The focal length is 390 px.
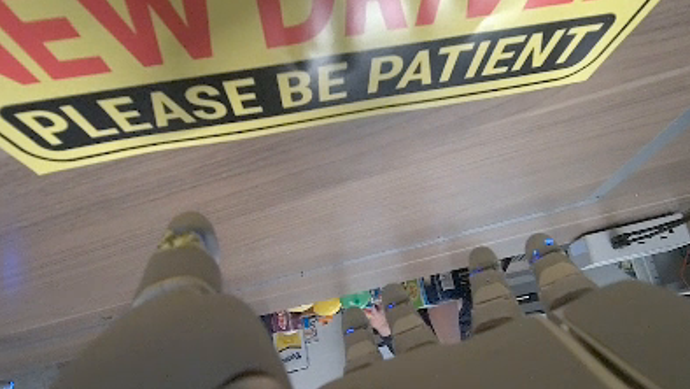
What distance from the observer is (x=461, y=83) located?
18.4 centimetres

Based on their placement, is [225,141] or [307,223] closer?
[225,141]

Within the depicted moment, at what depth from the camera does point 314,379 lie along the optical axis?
235.1cm

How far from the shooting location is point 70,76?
0.137 meters

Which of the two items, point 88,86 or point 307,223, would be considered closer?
point 88,86

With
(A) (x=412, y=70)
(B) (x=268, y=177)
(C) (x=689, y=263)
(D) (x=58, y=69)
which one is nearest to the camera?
(D) (x=58, y=69)

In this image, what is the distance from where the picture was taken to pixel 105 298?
15.94 inches

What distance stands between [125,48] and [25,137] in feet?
0.219

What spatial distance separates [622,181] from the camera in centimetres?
37.9

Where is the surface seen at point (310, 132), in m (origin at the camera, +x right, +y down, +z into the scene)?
(-0.017, -0.027, 0.196)

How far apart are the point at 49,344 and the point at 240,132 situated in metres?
0.624

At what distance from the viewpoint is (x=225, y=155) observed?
198mm

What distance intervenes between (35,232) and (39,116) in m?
0.121

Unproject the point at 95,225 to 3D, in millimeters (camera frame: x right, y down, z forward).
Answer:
(-157, 19, 241)

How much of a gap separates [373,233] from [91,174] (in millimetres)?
245

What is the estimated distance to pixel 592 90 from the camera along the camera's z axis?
21.3 cm

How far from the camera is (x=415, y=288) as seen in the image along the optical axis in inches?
36.72

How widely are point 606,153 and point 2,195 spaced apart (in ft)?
1.263

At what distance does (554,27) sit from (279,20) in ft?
0.356

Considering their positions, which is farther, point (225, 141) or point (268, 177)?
point (268, 177)

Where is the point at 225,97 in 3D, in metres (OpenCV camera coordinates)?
(-0.048, -0.035, 0.161)

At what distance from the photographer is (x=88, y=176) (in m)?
0.192

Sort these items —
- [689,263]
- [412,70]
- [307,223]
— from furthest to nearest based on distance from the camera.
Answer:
[689,263], [307,223], [412,70]
